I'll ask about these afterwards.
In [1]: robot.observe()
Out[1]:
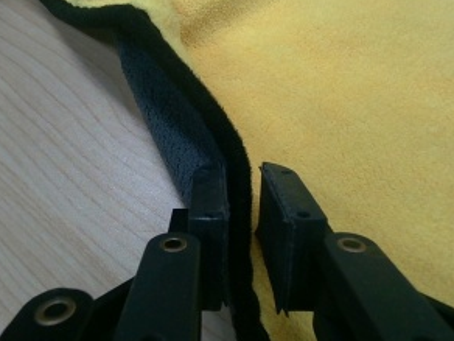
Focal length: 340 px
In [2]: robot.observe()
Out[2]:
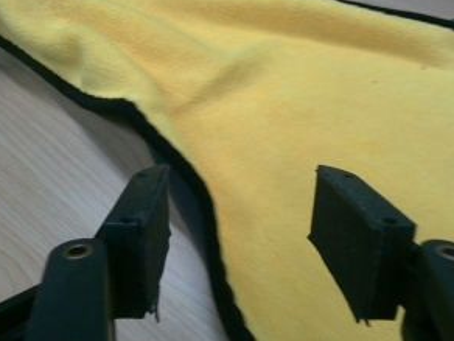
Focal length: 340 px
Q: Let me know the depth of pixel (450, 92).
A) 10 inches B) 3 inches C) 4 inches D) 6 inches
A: A
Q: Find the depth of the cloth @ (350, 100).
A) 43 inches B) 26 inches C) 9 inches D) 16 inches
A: C
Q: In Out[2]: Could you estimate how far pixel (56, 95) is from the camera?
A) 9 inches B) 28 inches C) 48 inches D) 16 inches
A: A
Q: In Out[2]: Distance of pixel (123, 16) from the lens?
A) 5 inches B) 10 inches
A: B
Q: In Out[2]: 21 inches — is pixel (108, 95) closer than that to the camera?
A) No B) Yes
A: B
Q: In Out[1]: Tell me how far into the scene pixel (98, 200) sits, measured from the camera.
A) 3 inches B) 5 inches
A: B
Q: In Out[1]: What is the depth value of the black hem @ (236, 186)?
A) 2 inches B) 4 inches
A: B
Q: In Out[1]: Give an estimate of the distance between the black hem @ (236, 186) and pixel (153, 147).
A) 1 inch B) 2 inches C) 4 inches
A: B
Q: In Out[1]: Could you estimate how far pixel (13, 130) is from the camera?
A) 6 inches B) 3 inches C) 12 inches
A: A
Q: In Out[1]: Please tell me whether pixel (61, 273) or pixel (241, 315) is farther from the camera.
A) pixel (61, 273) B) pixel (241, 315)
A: A
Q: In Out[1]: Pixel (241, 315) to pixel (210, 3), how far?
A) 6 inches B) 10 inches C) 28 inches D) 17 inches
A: A
